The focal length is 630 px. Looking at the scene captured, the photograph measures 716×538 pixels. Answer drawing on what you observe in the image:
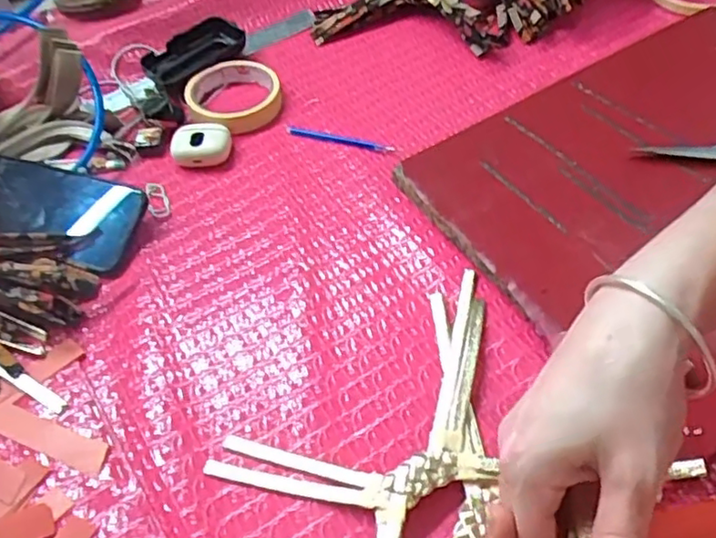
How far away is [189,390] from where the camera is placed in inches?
17.21

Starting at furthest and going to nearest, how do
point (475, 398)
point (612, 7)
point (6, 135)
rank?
point (612, 7)
point (6, 135)
point (475, 398)

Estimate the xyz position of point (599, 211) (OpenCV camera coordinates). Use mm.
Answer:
(184, -44, 483)

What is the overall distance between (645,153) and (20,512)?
51.8 cm

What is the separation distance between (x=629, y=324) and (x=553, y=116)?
1.191 feet

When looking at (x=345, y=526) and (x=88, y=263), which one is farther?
(x=88, y=263)

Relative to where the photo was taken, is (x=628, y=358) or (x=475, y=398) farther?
(x=475, y=398)

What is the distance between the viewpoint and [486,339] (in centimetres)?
44.1

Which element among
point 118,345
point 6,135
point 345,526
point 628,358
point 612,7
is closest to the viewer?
point 628,358

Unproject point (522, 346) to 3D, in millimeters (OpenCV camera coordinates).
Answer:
(113, 54, 436)

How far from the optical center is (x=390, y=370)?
43.6 centimetres

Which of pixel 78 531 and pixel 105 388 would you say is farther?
pixel 105 388

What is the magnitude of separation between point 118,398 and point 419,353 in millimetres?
209

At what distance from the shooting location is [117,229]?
0.51 meters

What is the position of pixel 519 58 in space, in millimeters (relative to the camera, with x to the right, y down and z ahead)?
(162, -211, 636)

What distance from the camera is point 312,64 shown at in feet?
2.18

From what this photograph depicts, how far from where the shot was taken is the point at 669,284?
22.8cm

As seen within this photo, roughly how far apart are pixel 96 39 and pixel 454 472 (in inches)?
22.48

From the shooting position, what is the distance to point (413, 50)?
0.66 meters

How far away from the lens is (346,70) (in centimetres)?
64.8

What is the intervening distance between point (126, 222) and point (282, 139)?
0.17 m

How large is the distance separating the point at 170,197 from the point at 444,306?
26.2cm

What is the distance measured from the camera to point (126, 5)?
2.260 ft
